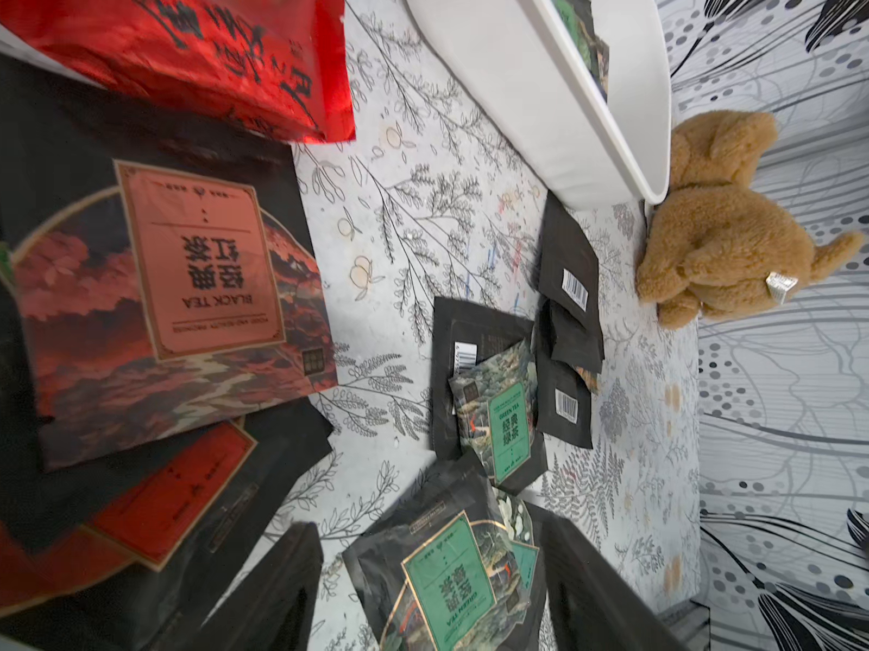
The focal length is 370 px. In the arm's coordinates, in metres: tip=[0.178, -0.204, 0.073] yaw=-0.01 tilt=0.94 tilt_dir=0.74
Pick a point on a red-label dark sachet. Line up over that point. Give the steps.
Red-label dark sachet: at (168, 507)
Going straight down, the gripper lands at: (305, 484)
Error right in the picture ≈ -0.047 m
Error up in the picture ≈ 0.006 m (as if seen from straight overhead; perspective puts the point's pixel below the landing spot)
Picture right, in the arm's axes = (cos(yaw), sin(yaw)) = (cos(-0.01), sin(-0.01)) = (1.000, -0.010)
Picture up, in the arm's axes = (-sin(yaw), cos(yaw)) = (0.010, 1.000)
Move = error right · picture right + error up · picture up = -0.047 · (1.000, -0.010) + 0.006 · (0.010, 1.000) = (-0.047, 0.006) m
Target = tip + move = (0.178, -0.204) + (-0.047, 0.006) = (0.131, -0.198) m
Distance to move = √((-0.047)² + 0.006²) = 0.047 m
Lined up already (within 0.02 m)? 0.047 ≥ 0.02, so no
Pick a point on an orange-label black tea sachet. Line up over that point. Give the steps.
Orange-label black tea sachet: at (201, 271)
Going straight down, the gripper lands at: (305, 484)
Error right in the picture ≈ -0.043 m
Error up in the picture ≈ 0.068 m
Picture right, in the arm's axes = (cos(yaw), sin(yaw)) = (cos(-0.01), sin(-0.01)) = (1.000, -0.010)
Picture up, in the arm's axes = (-sin(yaw), cos(yaw)) = (0.010, 1.000)
Move = error right · picture right + error up · picture up = -0.043 · (1.000, -0.010) + 0.068 · (0.010, 1.000) = (-0.042, 0.068) m
Target = tip + move = (0.178, -0.204) + (-0.042, 0.068) = (0.136, -0.136) m
Distance to move = √((-0.042)² + 0.068²) = 0.080 m
Lined up already (within 0.02 m)? 0.080 ≥ 0.02, so no
